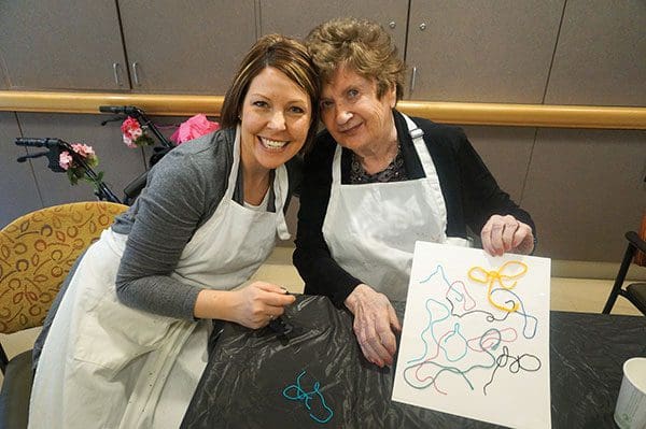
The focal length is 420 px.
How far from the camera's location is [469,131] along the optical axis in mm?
2121

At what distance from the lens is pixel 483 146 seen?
7.07ft

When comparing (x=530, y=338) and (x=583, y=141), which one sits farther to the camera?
(x=583, y=141)

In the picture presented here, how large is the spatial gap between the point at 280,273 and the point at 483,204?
149 cm

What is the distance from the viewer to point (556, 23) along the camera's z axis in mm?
1894

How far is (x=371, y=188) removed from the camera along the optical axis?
1188 millimetres

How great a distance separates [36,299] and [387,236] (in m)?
0.98

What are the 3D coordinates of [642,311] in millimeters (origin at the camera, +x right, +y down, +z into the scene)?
(1176, 357, 1552)

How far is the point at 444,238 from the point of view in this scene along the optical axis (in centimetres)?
121

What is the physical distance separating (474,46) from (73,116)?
79.1 inches

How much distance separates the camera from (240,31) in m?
1.97

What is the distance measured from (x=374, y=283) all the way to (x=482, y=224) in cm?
38

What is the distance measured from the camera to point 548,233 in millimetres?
2359

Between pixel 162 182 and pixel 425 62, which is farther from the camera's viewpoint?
pixel 425 62

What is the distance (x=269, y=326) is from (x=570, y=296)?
6.98 feet

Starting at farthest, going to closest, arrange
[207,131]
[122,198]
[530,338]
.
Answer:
[122,198] → [207,131] → [530,338]

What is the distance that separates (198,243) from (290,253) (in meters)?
1.56

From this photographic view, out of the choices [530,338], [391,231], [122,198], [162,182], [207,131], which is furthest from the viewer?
[122,198]

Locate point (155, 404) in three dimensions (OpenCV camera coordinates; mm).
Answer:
(-370, 421, 931)

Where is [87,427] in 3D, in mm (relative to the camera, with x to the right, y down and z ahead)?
(-511, 463, 915)

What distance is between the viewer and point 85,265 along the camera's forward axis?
1.03 m

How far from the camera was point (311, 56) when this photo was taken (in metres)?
1.02

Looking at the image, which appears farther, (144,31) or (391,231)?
(144,31)
